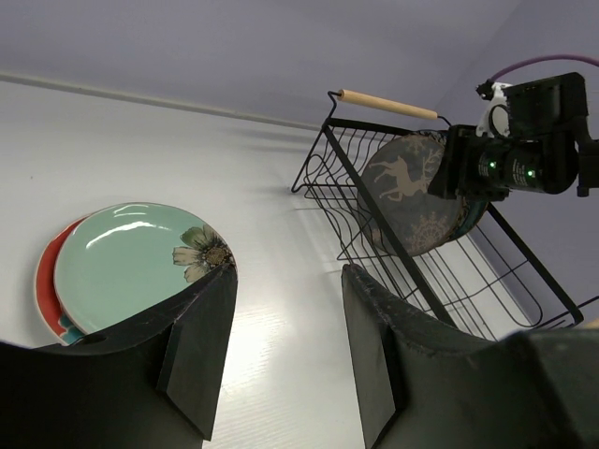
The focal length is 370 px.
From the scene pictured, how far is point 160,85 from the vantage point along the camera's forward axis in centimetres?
63.6

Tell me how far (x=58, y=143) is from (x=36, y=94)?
0.108 meters

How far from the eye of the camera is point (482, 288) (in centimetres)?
75.5

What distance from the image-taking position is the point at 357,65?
2.528 feet

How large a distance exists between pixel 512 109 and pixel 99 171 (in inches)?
20.41

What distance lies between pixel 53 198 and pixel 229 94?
0.378 m

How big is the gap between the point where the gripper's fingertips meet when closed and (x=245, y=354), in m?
0.320

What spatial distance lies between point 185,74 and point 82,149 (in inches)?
8.99

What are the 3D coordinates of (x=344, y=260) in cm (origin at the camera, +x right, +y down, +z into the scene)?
(7.2, 5.2, 62.1)

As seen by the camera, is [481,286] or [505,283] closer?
[481,286]

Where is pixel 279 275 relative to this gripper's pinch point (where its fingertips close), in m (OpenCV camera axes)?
(-0.028, 0.051, 0.387)

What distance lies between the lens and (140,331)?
7.9 centimetres

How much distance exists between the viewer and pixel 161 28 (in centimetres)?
56.7

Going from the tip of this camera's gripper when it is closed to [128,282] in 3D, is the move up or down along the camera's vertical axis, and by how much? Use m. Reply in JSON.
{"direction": "down", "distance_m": 0.042}

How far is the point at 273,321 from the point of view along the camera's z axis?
483 millimetres

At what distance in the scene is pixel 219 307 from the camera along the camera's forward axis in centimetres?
12.1

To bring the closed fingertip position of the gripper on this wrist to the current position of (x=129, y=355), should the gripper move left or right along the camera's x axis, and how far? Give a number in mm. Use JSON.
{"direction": "left", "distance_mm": 23}

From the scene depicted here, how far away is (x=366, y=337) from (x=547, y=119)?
0.380 m

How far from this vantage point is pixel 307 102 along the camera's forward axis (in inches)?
31.12

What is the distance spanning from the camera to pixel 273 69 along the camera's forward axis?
27.55 inches

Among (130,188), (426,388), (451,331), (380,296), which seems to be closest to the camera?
(426,388)

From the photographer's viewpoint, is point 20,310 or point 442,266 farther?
point 442,266

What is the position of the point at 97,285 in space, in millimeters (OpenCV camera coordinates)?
(-215, 59, 381)

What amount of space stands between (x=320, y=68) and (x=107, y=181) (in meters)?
0.468

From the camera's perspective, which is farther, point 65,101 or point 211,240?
point 65,101

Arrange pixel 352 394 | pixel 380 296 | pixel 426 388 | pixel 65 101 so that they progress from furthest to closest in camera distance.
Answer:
pixel 65 101
pixel 352 394
pixel 380 296
pixel 426 388

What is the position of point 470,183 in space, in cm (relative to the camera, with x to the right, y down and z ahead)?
(21.9, -6.0, 47.6)
